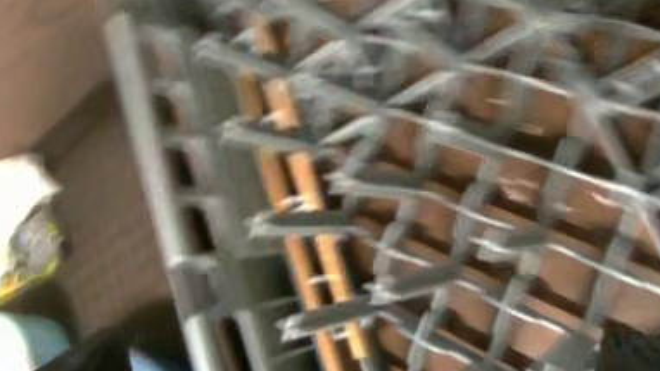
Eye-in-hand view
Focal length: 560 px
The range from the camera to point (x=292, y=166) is 14 inches.
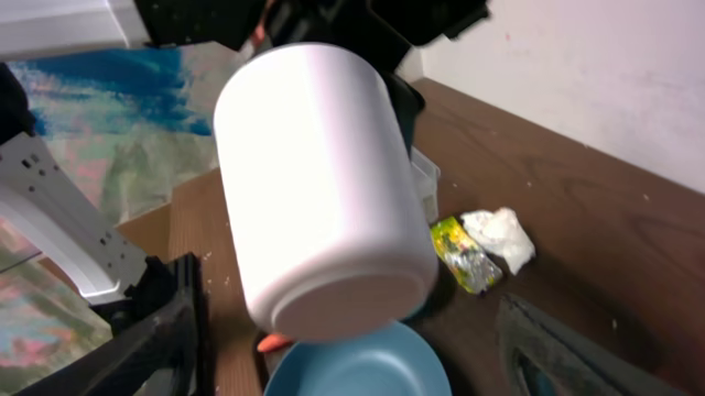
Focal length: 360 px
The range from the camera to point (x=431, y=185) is 21 inches.
